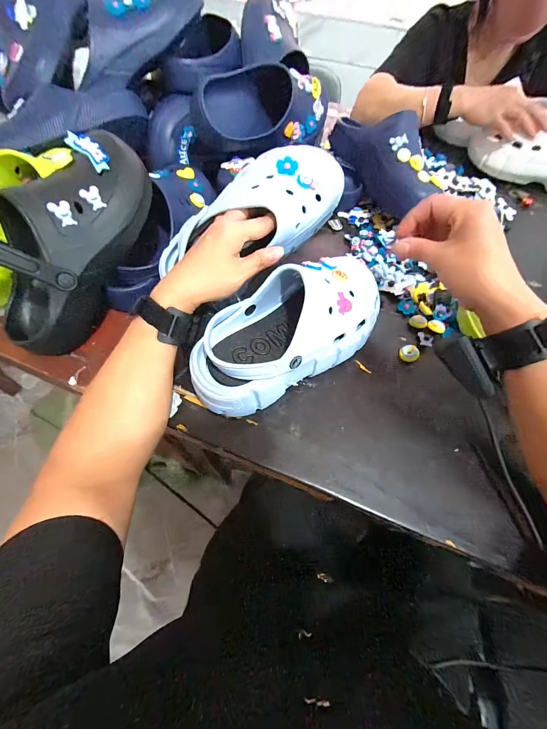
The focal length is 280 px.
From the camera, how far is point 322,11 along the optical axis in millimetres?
1254

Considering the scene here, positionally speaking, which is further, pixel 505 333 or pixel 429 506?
pixel 429 506

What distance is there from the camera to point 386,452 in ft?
1.063

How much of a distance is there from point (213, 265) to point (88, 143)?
0.229 m

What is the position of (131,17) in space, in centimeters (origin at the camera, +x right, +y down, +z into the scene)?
(-21.7, -53.2, 44.0)

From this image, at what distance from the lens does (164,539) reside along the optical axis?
38.25 inches

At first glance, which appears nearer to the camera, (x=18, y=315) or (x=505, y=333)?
(x=505, y=333)

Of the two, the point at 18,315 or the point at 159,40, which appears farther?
the point at 159,40

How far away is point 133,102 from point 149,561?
1201 mm

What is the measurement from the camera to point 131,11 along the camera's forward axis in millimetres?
440

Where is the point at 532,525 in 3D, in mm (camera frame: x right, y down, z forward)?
(251, 156, 271)

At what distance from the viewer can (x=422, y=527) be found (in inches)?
11.28

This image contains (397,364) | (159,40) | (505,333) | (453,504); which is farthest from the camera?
(159,40)

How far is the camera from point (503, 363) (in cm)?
26.6

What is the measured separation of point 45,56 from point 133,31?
155 mm

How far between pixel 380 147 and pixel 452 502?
0.521 m

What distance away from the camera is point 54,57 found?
46.9 cm

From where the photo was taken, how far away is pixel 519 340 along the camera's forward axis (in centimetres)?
25.0

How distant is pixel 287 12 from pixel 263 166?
459mm

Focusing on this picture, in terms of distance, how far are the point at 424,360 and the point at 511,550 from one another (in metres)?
0.214

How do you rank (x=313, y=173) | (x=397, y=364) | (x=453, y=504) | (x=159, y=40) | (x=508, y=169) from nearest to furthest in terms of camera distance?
(x=453, y=504) < (x=313, y=173) < (x=397, y=364) < (x=159, y=40) < (x=508, y=169)

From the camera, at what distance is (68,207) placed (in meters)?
0.307

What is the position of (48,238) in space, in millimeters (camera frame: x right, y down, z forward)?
(-235, -131, 297)
